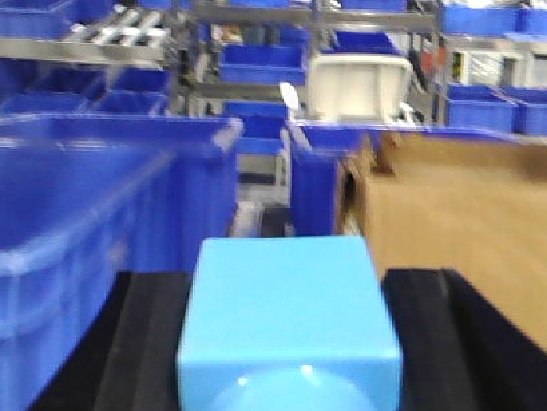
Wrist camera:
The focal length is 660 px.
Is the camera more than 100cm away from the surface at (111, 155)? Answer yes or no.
no
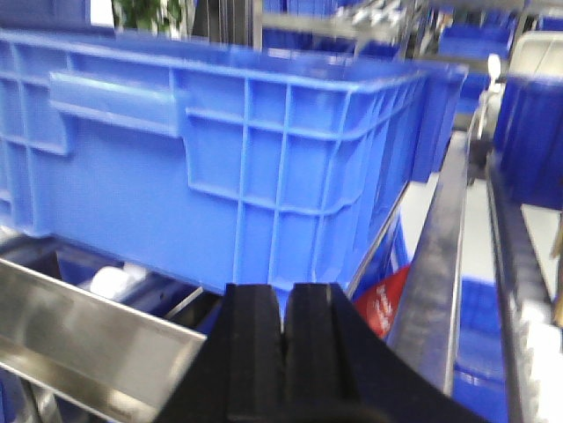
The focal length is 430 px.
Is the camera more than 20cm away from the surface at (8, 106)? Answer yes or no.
yes
